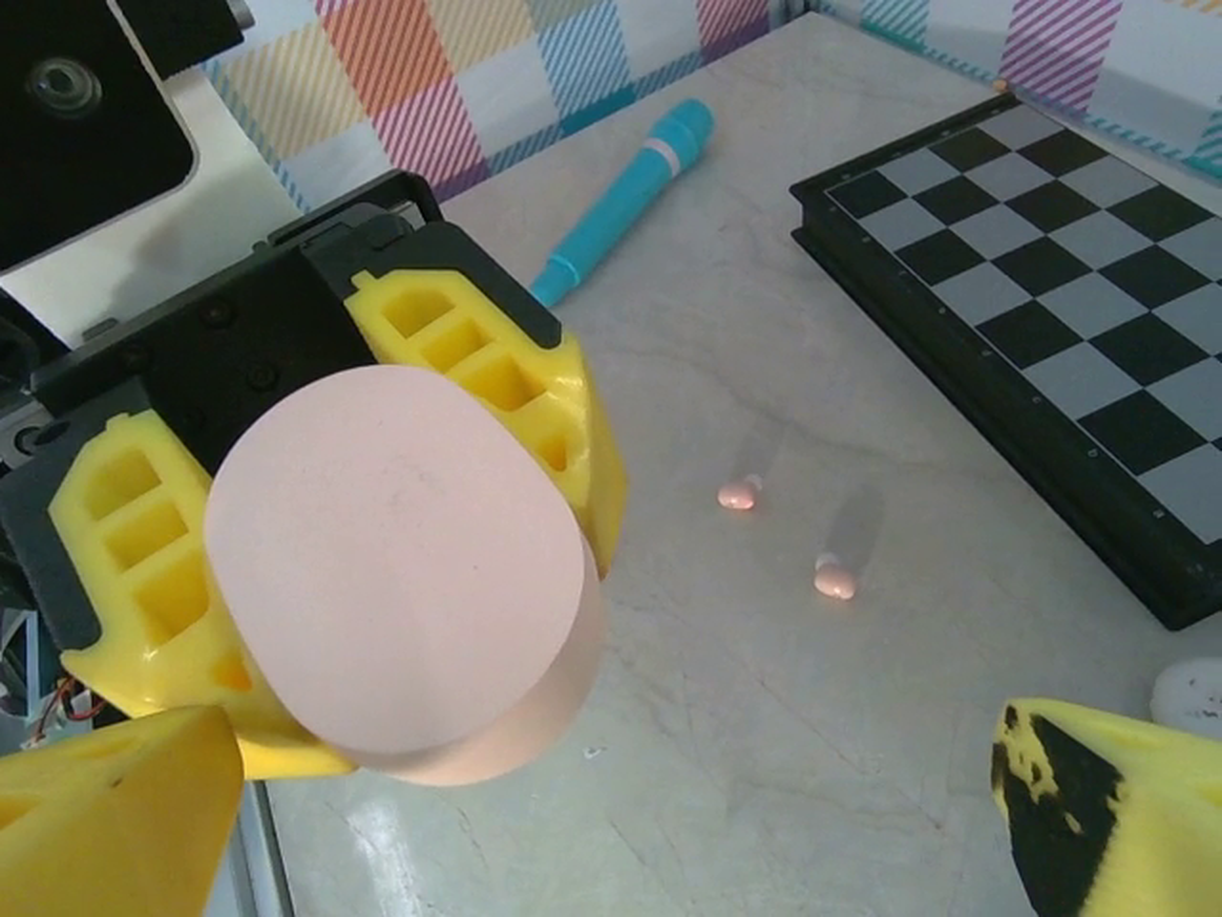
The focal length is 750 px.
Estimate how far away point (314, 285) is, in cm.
14.2
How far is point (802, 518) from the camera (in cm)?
42.6
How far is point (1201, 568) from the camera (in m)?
0.321
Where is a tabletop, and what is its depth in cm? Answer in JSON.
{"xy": [764, 763], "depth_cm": 35.5}
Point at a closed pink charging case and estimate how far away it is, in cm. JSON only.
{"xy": [392, 564], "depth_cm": 8.7}
